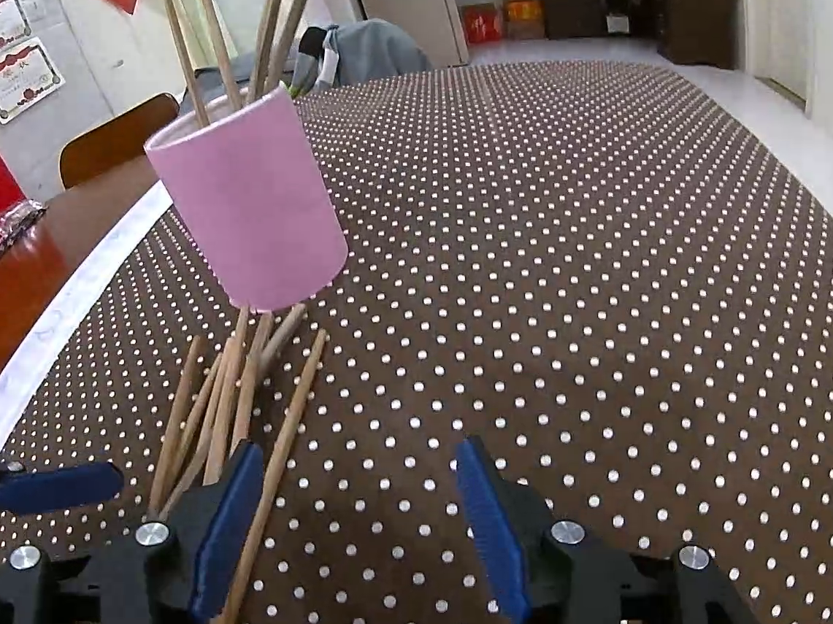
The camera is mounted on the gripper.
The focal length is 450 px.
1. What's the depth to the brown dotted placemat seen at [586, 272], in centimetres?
Roughly 20.4 centimetres.
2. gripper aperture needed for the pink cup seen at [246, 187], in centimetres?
I'd put it at 7.5 centimetres.
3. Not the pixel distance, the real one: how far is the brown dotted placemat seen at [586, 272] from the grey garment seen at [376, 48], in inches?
I'd say 22.7 inches.
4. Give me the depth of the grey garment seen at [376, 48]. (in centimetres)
It's about 60.2 centimetres away.
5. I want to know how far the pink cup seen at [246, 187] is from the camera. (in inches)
Looks like 8.0 inches.
